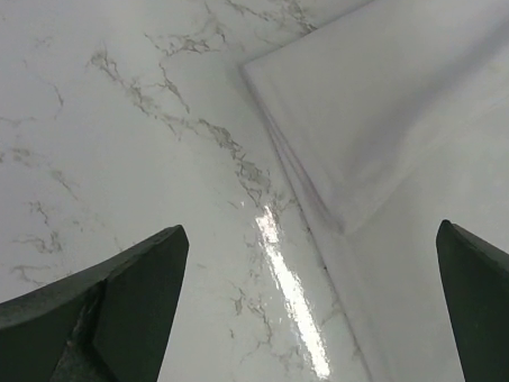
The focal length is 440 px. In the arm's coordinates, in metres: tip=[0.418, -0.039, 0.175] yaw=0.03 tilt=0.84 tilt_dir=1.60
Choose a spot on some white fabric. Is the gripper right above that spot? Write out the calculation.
White fabric: at (491, 99)
Where the gripper would land: (312, 197)
Error right in the image ≈ 0.126 m
Error up in the image ≈ 0.068 m
Image right, in the arm's axes = (cos(yaw), sin(yaw)) = (cos(0.03), sin(0.03)) = (1.000, 0.030)
Image up, in the arm's axes = (-sin(yaw), cos(yaw)) = (-0.030, 1.000)
Move = error right · image right + error up · image up = 0.126 · (1.000, 0.030) + 0.068 · (-0.030, 1.000) = (0.124, 0.072) m
Target = tip + move = (0.418, -0.039) + (0.124, 0.072) = (0.542, 0.033) m
Distance to move = √(0.124² + 0.072²) = 0.143 m
Lined up (within 0.02 m)? 0.143 ≥ 0.02, so no
